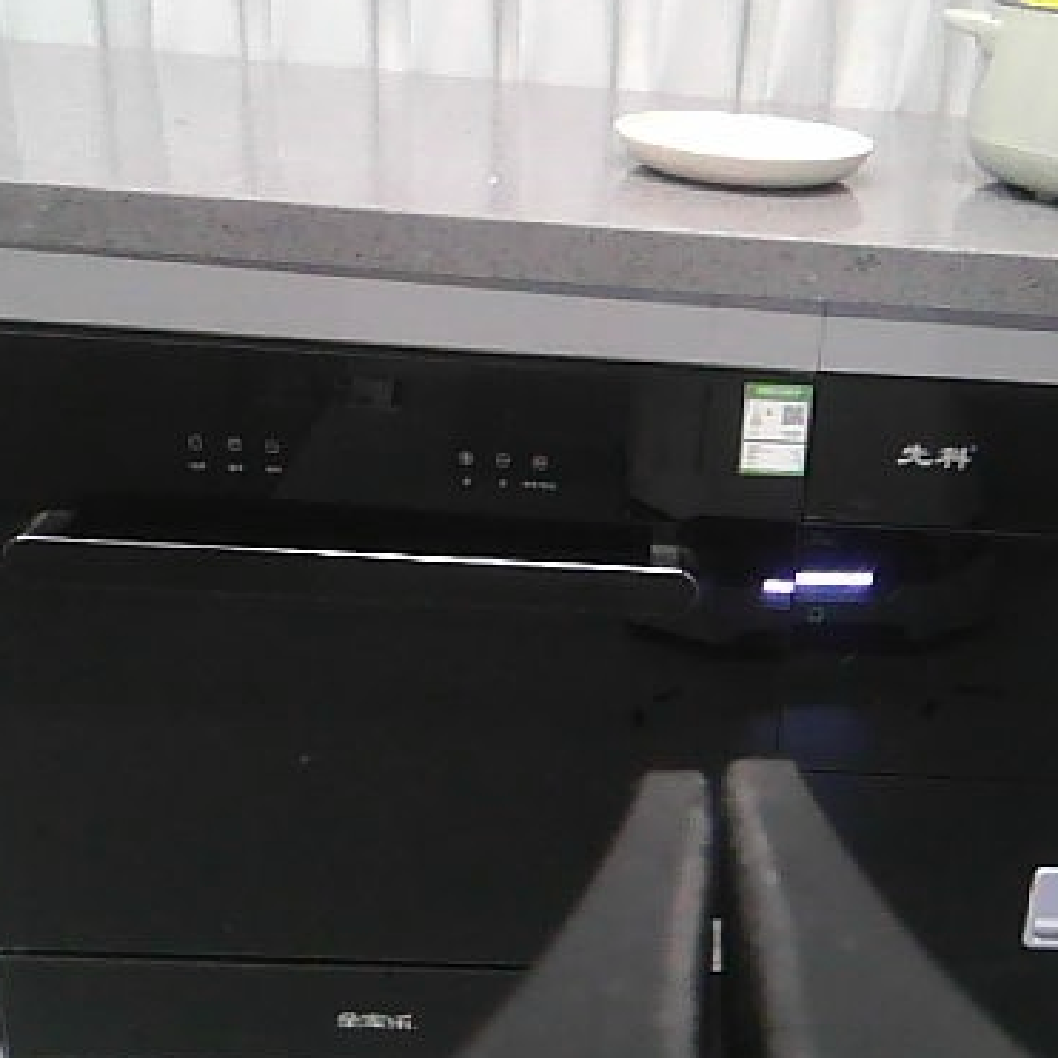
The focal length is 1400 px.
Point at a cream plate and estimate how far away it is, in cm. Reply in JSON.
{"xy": [797, 166], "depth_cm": 99.9}
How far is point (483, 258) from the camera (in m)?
0.889
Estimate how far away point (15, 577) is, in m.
0.968
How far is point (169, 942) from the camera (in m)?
1.099
